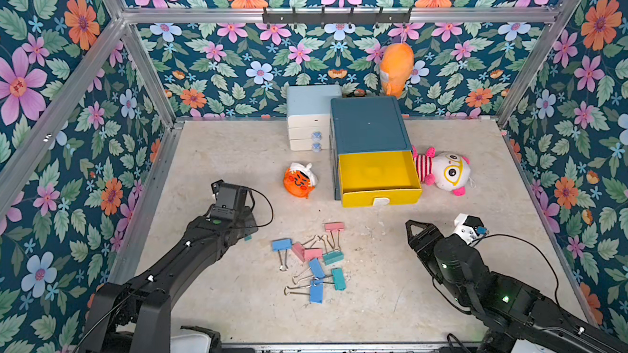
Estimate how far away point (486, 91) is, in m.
1.188
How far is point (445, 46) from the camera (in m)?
1.047
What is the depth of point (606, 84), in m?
0.826
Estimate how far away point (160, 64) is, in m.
1.090
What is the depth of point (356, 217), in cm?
99.1
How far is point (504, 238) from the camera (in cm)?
71.6
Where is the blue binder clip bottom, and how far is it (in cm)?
(316, 287), 84.5 cm
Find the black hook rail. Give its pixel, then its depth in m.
(380, 16), 0.941 m
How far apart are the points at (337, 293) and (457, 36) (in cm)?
79.9
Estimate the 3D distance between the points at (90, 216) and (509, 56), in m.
1.262
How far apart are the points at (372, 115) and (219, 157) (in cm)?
51.8
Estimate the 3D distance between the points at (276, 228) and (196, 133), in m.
0.470
